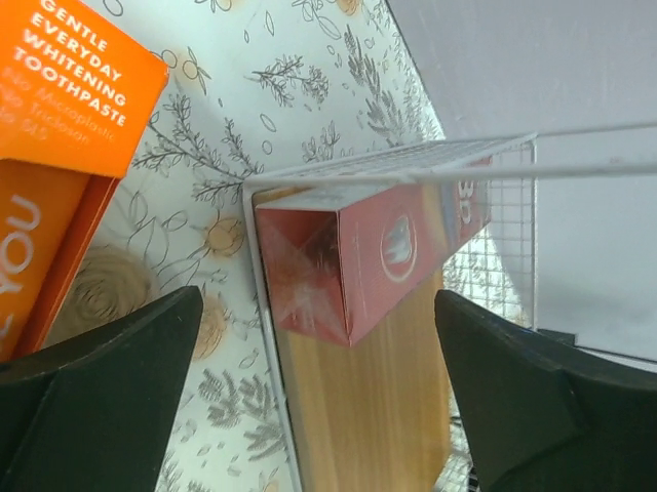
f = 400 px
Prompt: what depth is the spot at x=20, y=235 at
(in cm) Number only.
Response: 9.4

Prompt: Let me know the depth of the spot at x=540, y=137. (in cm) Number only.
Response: 34.4

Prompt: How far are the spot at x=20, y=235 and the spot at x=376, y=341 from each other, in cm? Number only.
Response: 20.1

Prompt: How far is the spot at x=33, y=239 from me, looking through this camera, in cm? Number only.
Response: 9.7

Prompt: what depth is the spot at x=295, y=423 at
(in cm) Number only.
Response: 20.5

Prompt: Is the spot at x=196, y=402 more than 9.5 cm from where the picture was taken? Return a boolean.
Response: true

